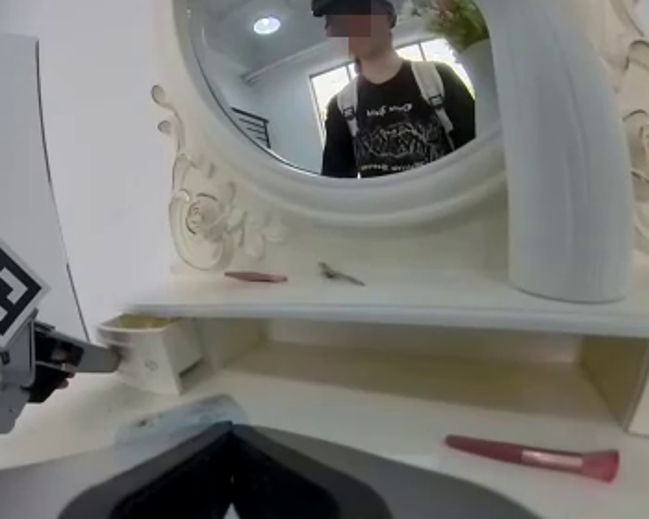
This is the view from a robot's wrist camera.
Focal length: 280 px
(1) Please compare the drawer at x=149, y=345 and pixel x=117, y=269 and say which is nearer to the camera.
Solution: The drawer at x=149, y=345 is in front.
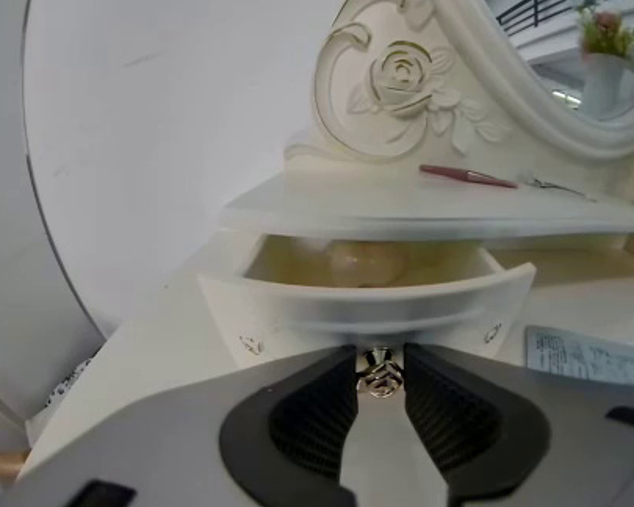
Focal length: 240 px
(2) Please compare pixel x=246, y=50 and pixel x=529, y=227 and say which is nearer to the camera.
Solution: Pixel x=529, y=227 is in front.
